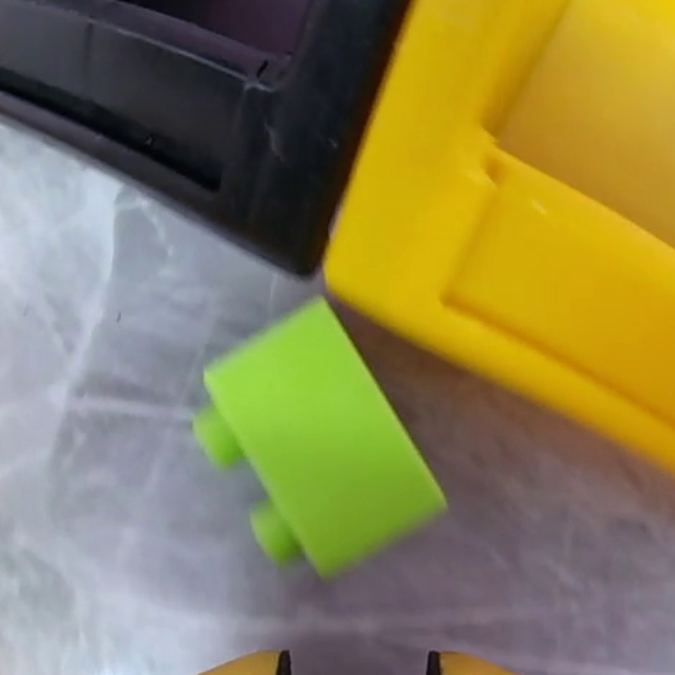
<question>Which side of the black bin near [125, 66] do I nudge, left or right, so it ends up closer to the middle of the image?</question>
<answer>left</answer>
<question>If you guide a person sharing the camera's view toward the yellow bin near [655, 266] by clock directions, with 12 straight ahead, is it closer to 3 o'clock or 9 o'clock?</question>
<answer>3 o'clock</answer>
